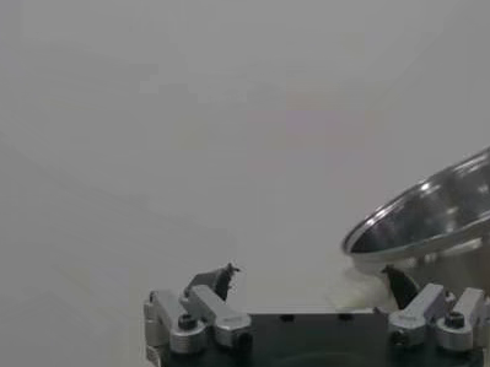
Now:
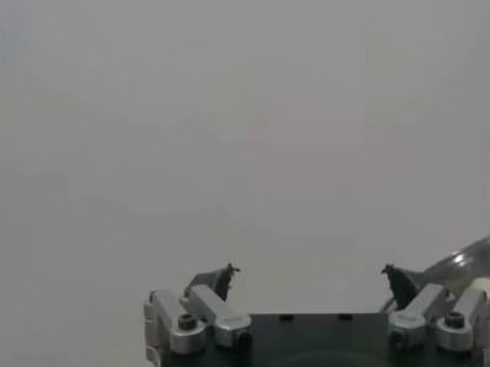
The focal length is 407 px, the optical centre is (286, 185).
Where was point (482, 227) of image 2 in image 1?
[451, 163]
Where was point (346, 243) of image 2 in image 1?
[320, 182]
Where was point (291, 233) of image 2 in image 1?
[265, 174]
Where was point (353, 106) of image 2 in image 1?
[324, 44]
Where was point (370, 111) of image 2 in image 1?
[341, 49]
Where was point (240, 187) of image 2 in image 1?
[212, 129]
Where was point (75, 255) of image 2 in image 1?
[49, 203]
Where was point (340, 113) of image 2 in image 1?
[311, 52]
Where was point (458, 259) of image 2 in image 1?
[425, 187]
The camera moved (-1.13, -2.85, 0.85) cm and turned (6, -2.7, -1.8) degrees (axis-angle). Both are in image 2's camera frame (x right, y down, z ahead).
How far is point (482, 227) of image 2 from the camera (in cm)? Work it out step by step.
In image 1: (451, 163)
Lens distortion: small
With the camera's turn undone = (451, 163) rotated by (-6, 2.7, 1.8) degrees = (474, 211)
Shift in y = 211 - 227 = -16 px
Pixels from centre = 211 - 185 = 26 px
Depth = (focal length * move down - pixels from centre * move ahead) / shift = (407 * (-2.85) - 26 * 0.85) / (-16) = (-1159.95 - 22.1) / (-16) = -1182.05 / (-16) = 73.9 cm
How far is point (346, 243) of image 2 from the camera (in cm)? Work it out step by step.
In image 1: (320, 182)
Lens distortion: small
With the camera's turn undone = (320, 182) rotated by (-6, 2.7, 1.8) degrees = (339, 226)
Shift in y = 226 - 243 = -17 px
Pixels from centre = 226 - 185 = 41 px
Depth = (focal length * move down - pixels from centre * move ahead) / shift = (407 * (-2.85) - 41 * 0.85) / (-17) = (-1159.95 - 34.85) / (-17) = -1194.8 / (-17) = 70.3 cm
